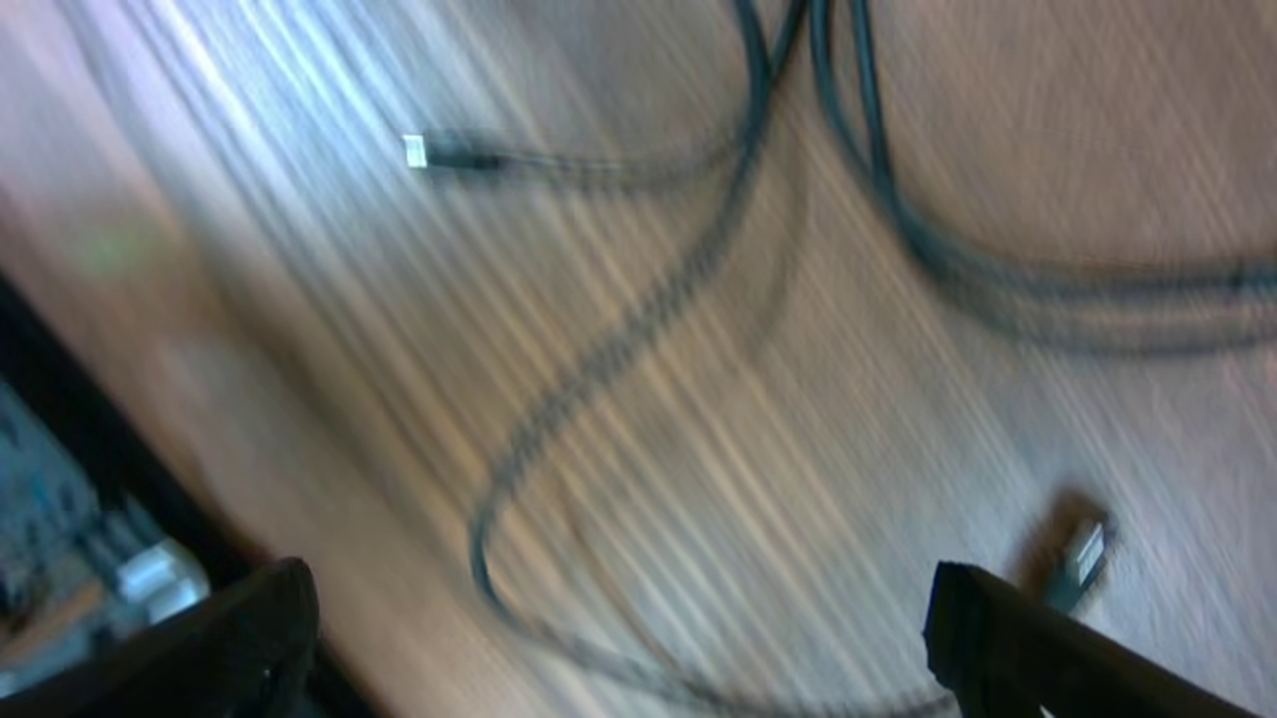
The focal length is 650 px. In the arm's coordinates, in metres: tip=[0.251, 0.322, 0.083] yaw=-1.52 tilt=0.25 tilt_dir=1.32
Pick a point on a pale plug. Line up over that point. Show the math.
Pale plug: pixel (416, 148)
Going straight down, the gripper lands at: (714, 367)
Offset right in the picture ≈ -0.087 m
Offset up in the picture ≈ 0.058 m
Picture right, in the arm's axes = (cos(yaw), sin(yaw)) = (cos(-1.52), sin(-1.52)) = (0.051, -0.999)
Picture up, in the arm's axes = (-sin(yaw), cos(yaw)) = (0.999, 0.051)
Move = offset right · picture right + offset up · picture up = -0.087 · (0.051, -0.999) + 0.058 · (0.999, 0.051) = (0.054, 0.090) m
Goal = tip + move = (0.251, 0.322) + (0.054, 0.090) = (0.305, 0.412) m
Length of the move = √(0.054² + 0.090²) = 0.105 m
Already lined up (within 0.02 m)? 0.105 ≥ 0.02, so no
